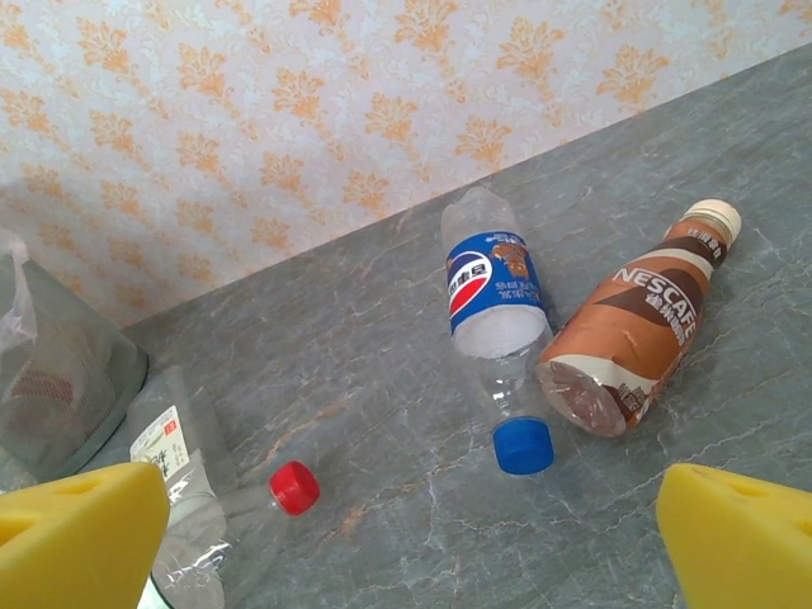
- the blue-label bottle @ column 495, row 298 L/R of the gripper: Right
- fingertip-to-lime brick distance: No lime brick in this image
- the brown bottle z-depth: 24.3 centimetres
